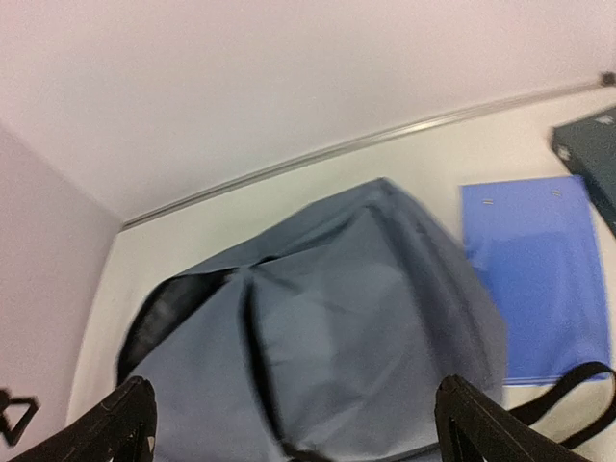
fingertips to the bag at (306, 344) (inches): 8.2
